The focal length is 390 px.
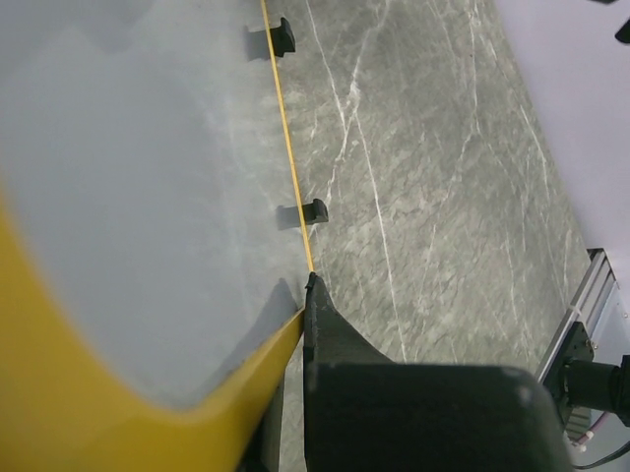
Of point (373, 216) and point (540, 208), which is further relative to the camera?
point (540, 208)

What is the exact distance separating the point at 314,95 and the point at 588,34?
48.4 centimetres

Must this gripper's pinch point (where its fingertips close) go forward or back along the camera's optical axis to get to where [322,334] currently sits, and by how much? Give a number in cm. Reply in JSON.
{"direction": "back", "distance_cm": 6.1}

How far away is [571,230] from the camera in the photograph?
2.113ft

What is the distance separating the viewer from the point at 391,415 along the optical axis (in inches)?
1.21

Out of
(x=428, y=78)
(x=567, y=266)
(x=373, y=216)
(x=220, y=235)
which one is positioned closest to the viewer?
(x=220, y=235)

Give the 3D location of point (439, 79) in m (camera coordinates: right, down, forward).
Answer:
(0.155, -0.196, 0.469)

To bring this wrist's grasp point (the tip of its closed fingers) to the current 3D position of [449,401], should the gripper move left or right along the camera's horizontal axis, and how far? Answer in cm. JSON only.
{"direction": "right", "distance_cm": 1.7}

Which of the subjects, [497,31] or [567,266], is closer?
[497,31]

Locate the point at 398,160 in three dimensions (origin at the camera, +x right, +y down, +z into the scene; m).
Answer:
(0.089, -0.082, 0.407)

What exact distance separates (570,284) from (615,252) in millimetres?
168

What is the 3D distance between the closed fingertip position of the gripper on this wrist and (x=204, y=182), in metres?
0.133

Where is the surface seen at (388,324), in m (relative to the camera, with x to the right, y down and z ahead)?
(0.072, 0.082, 0.371)

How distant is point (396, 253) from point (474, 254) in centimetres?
13.9

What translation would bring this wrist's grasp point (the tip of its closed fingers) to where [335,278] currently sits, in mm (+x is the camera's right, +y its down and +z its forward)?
(25, 18, 190)

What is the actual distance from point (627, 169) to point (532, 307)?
29.8 cm

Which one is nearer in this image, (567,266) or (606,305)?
(567,266)

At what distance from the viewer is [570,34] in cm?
57.3

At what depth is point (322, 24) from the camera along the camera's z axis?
0.367 m

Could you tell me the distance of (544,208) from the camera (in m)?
0.594

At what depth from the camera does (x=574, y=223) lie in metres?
0.653

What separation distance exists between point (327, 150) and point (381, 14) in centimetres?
19.1

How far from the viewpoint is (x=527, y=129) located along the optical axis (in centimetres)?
59.0

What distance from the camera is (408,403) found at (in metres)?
0.031

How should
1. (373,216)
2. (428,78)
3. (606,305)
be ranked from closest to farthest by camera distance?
1. (373,216)
2. (428,78)
3. (606,305)

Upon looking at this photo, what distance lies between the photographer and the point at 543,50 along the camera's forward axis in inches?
23.74

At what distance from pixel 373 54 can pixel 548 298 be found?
0.434 m
